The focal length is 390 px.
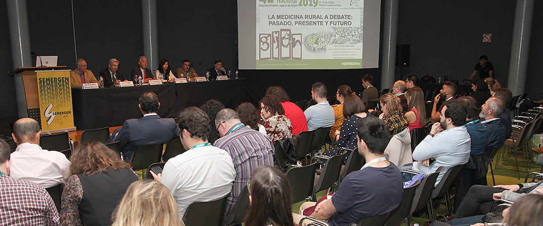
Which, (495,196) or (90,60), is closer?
(495,196)

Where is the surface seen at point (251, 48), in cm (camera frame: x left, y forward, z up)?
(51, 1019, 168)

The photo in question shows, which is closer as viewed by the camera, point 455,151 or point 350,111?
point 455,151

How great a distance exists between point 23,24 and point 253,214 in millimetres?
8120

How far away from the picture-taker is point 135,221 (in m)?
1.53

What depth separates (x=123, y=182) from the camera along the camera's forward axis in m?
2.32

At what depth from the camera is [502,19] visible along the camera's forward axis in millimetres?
10880

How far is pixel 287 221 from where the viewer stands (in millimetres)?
1717

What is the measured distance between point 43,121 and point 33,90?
20.8 inches

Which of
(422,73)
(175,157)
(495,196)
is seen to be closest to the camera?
(175,157)

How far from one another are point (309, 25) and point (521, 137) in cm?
581

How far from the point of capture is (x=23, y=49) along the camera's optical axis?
785 cm

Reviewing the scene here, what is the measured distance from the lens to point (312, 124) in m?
5.21

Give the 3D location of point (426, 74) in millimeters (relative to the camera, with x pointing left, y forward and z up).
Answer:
(-4672, 11908, 1154)

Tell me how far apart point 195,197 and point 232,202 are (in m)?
0.45

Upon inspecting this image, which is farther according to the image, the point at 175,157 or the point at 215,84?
the point at 215,84

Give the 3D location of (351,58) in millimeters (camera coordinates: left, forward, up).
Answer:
(-2079, 10195, 1409)

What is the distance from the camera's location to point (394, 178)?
7.88 ft

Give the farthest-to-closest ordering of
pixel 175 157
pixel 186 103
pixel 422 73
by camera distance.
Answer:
pixel 422 73
pixel 186 103
pixel 175 157

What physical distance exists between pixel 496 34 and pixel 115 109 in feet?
33.0

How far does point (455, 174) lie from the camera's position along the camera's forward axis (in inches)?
131

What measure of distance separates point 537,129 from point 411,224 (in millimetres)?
3652

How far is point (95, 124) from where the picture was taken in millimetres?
6842
